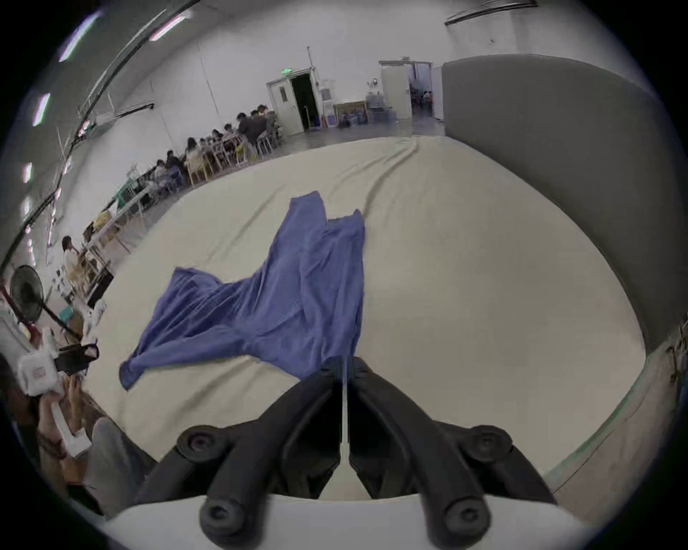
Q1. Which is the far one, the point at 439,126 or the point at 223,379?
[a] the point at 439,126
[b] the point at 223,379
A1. [a] the point at 439,126

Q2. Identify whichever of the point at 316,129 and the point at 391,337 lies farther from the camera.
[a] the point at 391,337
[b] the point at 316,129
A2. [b] the point at 316,129

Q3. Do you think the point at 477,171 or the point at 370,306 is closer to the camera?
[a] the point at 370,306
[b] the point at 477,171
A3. [a] the point at 370,306

